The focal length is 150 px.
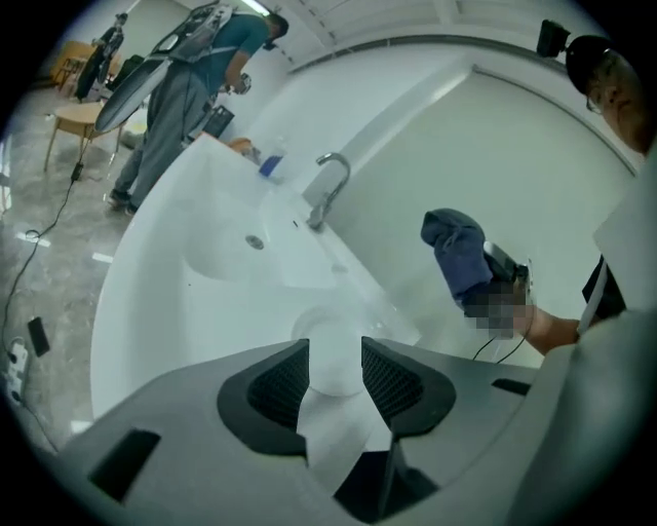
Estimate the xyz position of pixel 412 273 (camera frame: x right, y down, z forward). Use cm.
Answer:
(33.4, 4.7, 60.6)

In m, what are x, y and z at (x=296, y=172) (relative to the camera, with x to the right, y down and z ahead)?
(-0.220, -0.556, 0.858)

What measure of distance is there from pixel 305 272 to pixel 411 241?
0.471 metres

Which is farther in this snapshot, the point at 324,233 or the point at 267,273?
the point at 324,233

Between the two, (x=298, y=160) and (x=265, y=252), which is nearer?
(x=265, y=252)

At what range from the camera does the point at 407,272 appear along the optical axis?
0.617 m

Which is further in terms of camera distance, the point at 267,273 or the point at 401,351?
the point at 267,273

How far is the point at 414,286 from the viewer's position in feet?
1.940

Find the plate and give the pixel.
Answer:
[330, 345]

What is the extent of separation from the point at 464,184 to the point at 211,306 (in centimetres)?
92.5

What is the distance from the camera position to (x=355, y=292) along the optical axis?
0.456m

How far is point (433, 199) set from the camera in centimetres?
60.0

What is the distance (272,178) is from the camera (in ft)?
2.430

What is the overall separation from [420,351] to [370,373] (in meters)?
0.040

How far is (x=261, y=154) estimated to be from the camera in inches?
50.10

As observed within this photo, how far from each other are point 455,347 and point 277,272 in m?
0.710

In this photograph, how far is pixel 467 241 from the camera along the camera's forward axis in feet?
0.568

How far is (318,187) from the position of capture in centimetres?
79.2
